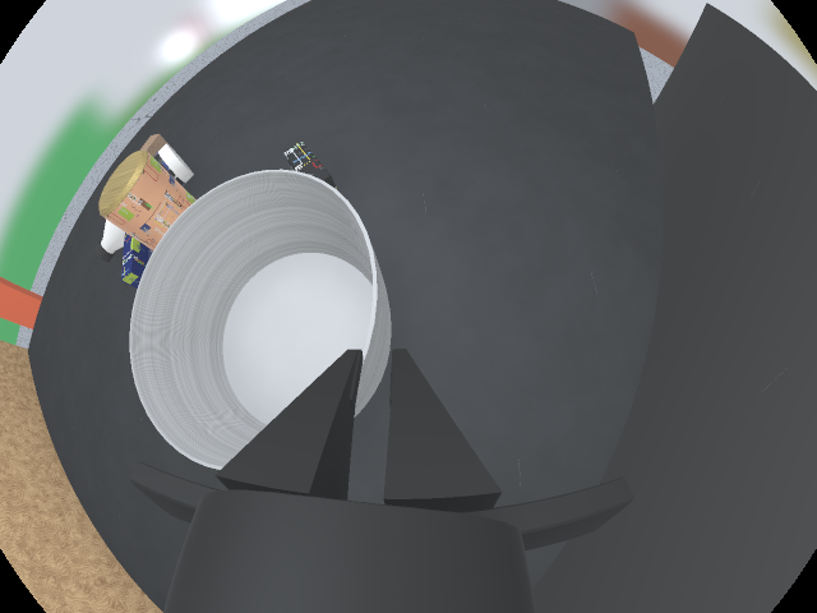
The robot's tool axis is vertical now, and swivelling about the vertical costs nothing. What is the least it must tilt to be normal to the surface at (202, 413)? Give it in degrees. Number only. 87
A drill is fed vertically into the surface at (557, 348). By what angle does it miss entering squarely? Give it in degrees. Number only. 0
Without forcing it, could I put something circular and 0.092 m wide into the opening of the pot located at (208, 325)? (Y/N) Y
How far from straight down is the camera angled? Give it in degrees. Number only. 17
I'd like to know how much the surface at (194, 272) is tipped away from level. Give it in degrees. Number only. 87
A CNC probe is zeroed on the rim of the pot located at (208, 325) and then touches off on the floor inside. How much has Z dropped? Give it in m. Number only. 0.095
